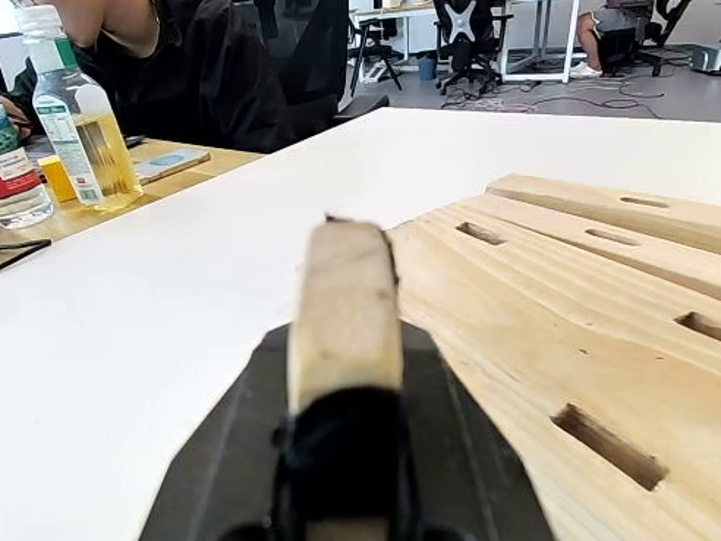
range to pixel (0, 223): 0.46 m
less depth (pixel (680, 266) vs pixel (188, 60)): pixel (680, 266)
measured depth of pixel (518, 280): 0.17 m
pixel (0, 223) ↔ pixel (518, 280) distance: 0.53 m
point-to-point distance pixel (680, 266)–pixel (52, 192): 0.58 m
depth reading for pixel (655, 285): 0.17 m
